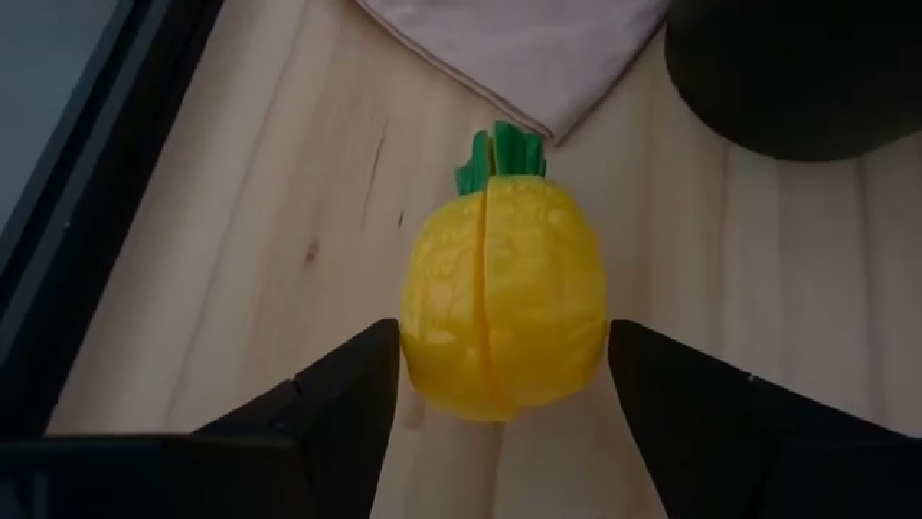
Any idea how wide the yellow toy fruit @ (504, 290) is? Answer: around 0.042 m
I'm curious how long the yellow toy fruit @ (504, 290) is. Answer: around 0.073 m
